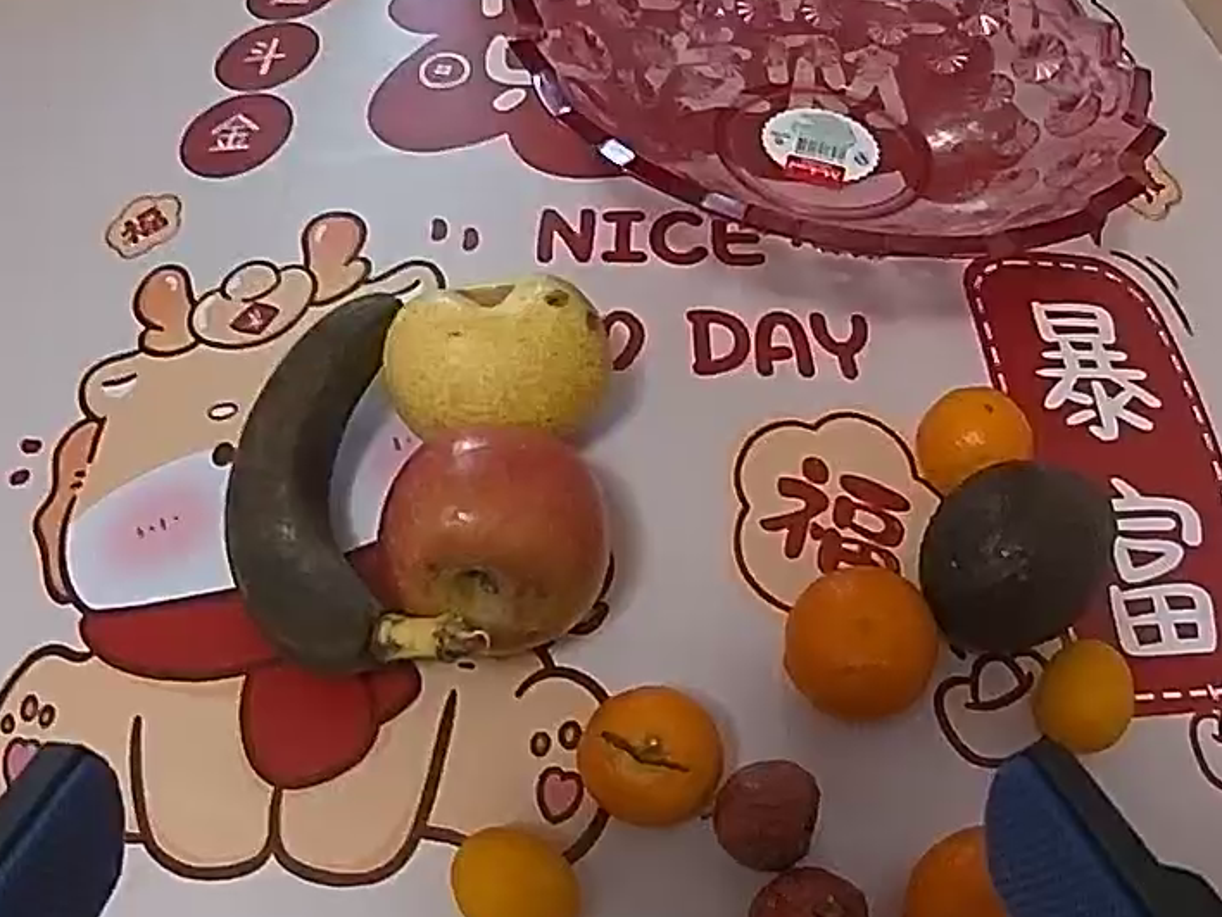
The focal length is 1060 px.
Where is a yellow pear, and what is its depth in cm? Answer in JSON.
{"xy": [497, 358], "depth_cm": 32.1}
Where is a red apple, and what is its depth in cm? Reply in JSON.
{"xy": [497, 541], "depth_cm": 28.5}
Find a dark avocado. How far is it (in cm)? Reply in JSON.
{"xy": [1015, 556], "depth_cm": 28.6}
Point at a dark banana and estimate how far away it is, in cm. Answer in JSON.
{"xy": [294, 487], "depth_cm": 32.7}
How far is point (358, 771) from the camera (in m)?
0.304
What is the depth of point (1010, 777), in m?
0.106
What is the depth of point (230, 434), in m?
0.376
